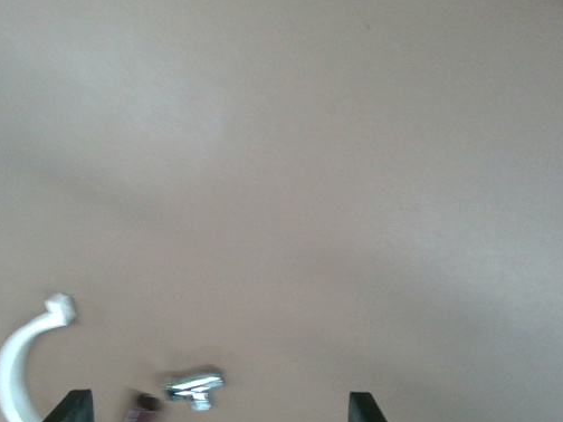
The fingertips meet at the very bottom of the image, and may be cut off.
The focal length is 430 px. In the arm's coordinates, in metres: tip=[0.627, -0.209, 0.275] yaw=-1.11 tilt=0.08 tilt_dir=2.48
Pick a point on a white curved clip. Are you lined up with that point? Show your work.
White curved clip: pixel (16, 365)
Where the gripper would land: (257, 280)
Offset right in the image ≈ -0.265 m
Offset up in the image ≈ -0.093 m
Image right, in the arm's axes = (cos(yaw), sin(yaw)) = (cos(-1.11), sin(-1.11)) = (0.445, -0.896)
Image up, in the arm's axes = (-sin(yaw), cos(yaw)) = (0.896, 0.445)
Move = offset right × image right + offset up × image up = -0.265 × (0.445, -0.896) + (-0.093) × (0.896, 0.445) = (-0.201, 0.196) m
Goal = tip + move = (0.627, -0.209) + (-0.201, 0.196) = (0.426, -0.013) m
Distance to move = √((-0.201)² + 0.196²) = 0.281 m
Lined up (within 0.02 m)? 0.281 ≥ 0.02, so no
